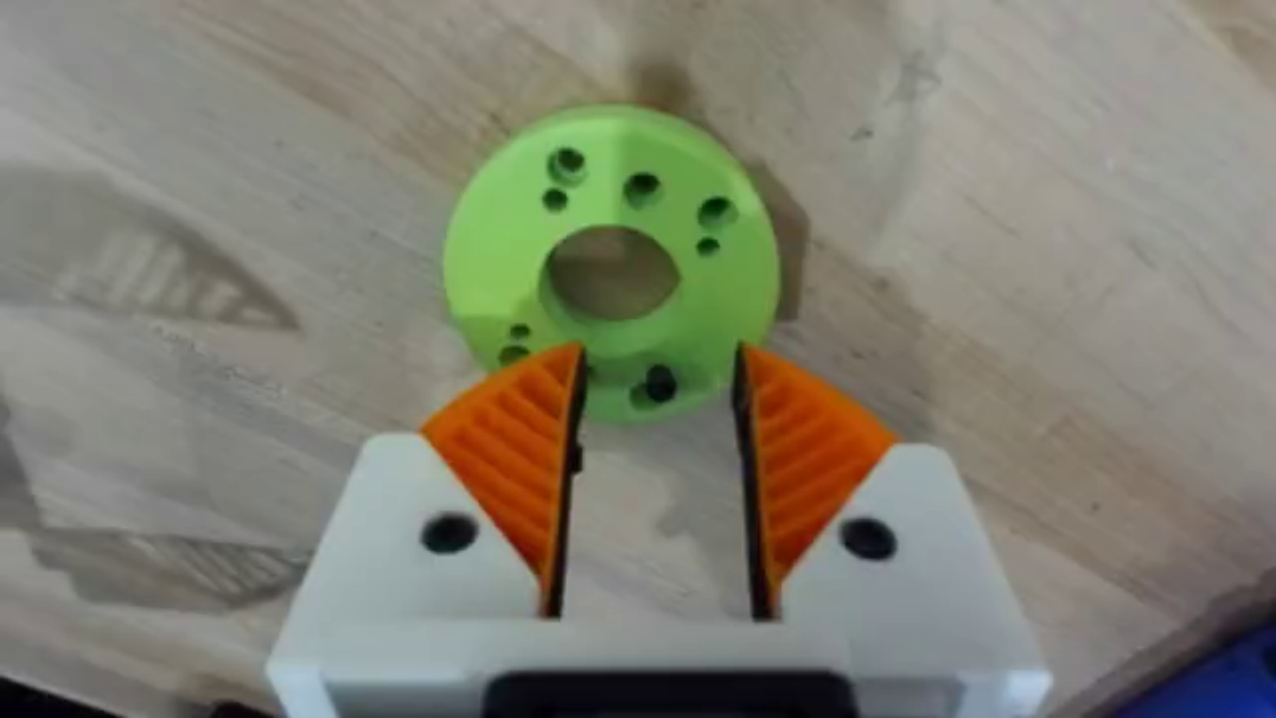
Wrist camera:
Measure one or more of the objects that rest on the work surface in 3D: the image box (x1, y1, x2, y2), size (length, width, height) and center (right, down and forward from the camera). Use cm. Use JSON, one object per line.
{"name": "green ring disc", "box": [445, 106, 780, 423], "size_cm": [8.0, 7.6, 3.2], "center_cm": [-0.5, -2.7, 19.0]}

